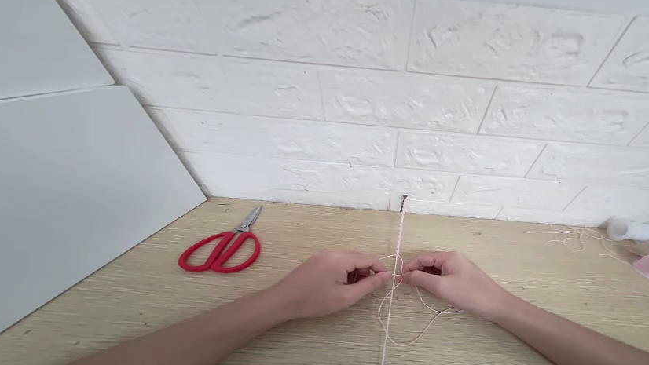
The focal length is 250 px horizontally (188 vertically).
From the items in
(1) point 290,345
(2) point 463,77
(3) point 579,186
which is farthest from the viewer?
(3) point 579,186

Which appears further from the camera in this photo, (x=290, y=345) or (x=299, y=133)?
(x=299, y=133)

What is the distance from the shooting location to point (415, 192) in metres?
0.390

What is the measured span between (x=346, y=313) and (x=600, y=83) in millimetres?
440

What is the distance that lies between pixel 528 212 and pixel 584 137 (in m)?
0.177

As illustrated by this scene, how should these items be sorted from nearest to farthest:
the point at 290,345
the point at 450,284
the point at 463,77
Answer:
the point at 450,284
the point at 290,345
the point at 463,77

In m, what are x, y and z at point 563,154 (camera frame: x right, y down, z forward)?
(0.322, -0.059, 0.279)

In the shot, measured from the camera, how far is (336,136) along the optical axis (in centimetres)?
36.2

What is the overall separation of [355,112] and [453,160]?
0.157m

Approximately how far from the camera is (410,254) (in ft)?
1.060

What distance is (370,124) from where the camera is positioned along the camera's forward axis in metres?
0.335

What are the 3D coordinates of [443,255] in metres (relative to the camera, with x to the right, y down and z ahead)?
(0.131, 0.108, 0.246)

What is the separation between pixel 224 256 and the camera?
366 millimetres

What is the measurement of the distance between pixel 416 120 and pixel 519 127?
132 mm

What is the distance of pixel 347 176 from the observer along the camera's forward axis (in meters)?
0.407

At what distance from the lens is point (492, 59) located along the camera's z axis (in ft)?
0.811

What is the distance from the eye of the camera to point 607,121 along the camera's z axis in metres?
0.240

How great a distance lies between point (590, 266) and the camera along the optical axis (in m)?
0.257

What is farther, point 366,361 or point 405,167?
point 405,167

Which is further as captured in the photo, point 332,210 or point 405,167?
point 332,210

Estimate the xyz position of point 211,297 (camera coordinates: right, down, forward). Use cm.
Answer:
(-13.0, 17.9, 31.4)

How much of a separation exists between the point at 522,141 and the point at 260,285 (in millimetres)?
417

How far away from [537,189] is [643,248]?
24.0 centimetres
